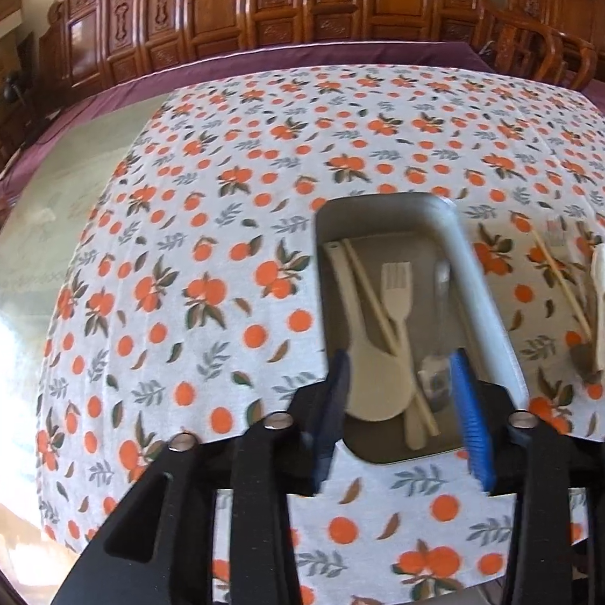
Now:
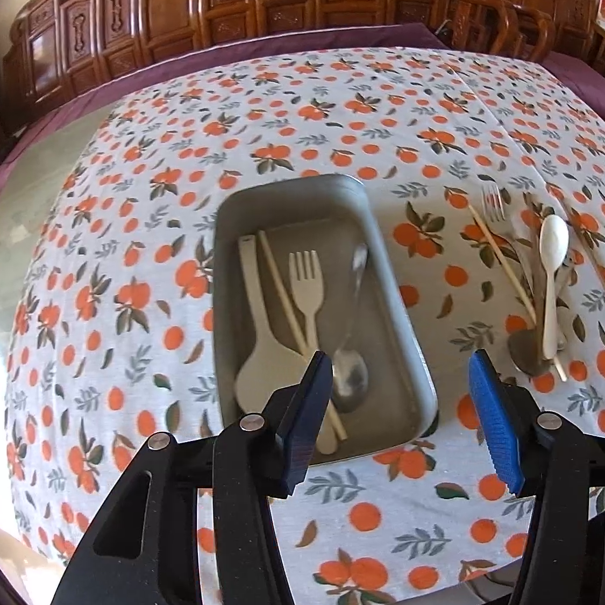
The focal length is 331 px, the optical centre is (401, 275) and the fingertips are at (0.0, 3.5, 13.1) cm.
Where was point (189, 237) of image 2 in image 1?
[267, 238]
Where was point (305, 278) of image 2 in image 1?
[395, 287]
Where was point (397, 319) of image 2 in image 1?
[483, 330]
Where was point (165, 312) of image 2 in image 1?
[244, 310]
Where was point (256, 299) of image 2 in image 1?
[352, 304]
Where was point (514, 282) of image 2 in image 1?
[572, 302]
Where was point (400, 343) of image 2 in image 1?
[483, 352]
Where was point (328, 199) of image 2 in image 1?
[414, 215]
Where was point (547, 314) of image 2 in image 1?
[600, 332]
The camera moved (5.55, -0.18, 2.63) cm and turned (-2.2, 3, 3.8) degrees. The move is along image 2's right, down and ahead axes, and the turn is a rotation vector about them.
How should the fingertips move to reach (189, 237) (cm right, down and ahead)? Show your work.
Same point in image 1: (267, 238)
Lens distortion: too large to triangulate
Depth ≈ 27.4 cm
Right of the camera ≈ -20.8 cm
Down from the camera ≈ -3.7 cm
From the fingertips = (right, down, depth) - fingertips = (-20.8, -3.7, 27.4) - (0.0, 3.5, 13.1) = (-20.8, -7.2, 14.3) cm
Would the fingertips close on that exact spot? no
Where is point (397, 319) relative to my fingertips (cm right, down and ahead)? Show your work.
Same point in image 1: (483, 330)
Lens distortion: small
Without the rotation = (483, 330) rotated by (2.2, -3, -3.8) degrees = (467, 312)
Shift in x = 467 - 397 = 70 px
Pixels from centre = 467 - 401 = 66 px
Depth = (focal length * move right - pixels from centre * move ahead) / shift = (331 * 5.55 - 66 * 2.63) / 70 = (1837.05 - 173.58) / 70 = 1663.47 / 70 = 23.8 cm
Right of the camera = (x - centre x) * depth / focal length = (397 - 401) * 23.8 / 331 = -0.3 cm
Down from the camera = (y - centre y) * depth / focal length = (319 - 275) * 23.8 / 331 = 3.2 cm
From the fingertips = (right, down, depth) - fingertips = (-0.3, 3.2, 23.8) - (0.0, 3.5, 13.1) = (-0.3, -0.3, 10.7) cm
Would the fingertips close on that exact spot? no
